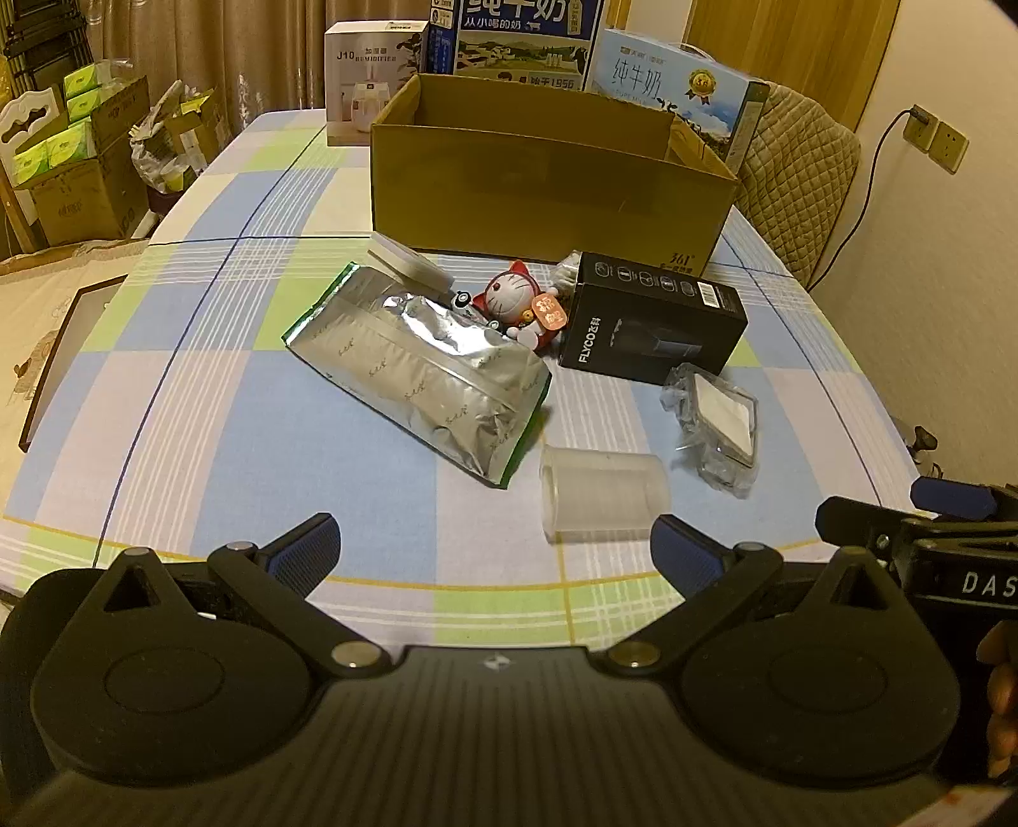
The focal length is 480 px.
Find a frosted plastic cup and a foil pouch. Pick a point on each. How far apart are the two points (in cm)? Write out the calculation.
Frosted plastic cup: pixel (595, 495), depth ≈ 26.6 cm
Foil pouch: pixel (446, 377), depth ≈ 28.3 cm
Difference in the image plane ≈ 11.0 cm
Depth difference = 28.3 - 26.6 = 1.7 cm
Total distance = √(difference in the image plane² + depth difference²) = √(11.0² + 1.7²) = 11.1 cm
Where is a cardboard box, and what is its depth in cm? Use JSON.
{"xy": [510, 170], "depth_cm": 36.7}
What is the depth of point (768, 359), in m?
0.400
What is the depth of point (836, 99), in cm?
67.8
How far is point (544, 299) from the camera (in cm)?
34.6
